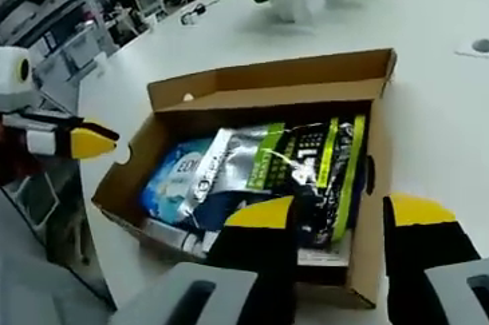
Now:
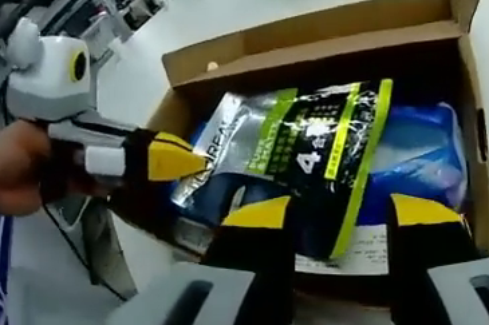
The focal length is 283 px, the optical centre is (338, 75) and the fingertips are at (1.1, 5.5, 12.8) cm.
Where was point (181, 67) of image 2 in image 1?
[162, 95]
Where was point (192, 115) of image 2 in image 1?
[169, 140]
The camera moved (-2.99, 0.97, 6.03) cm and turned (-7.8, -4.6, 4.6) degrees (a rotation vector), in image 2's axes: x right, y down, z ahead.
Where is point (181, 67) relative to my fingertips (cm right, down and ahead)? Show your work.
In image 1: (162, 95)
Lens distortion: too large to triangulate
Depth ≈ 29.2 cm
Right of the camera ≈ -18.2 cm
Down from the camera ≈ -0.9 cm
Offset = (right, down, depth) - fingertips = (-18.2, -0.9, 29.2) - (1.1, 5.5, 12.8) = (-19.3, -6.4, 16.4) cm
Between the fingers? no
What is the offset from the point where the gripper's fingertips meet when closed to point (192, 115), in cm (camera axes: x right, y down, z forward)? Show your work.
In image 1: (169, 140)
Lens distortion: too large to triangulate
Depth ≈ 28.7 cm
Right of the camera ≈ -16.5 cm
Down from the camera ≈ 4.5 cm
Offset = (right, down, depth) - fingertips = (-16.5, 4.5, 28.7) - (1.1, 5.5, 12.8) = (-17.6, -1.0, 15.9) cm
Between the fingers? no
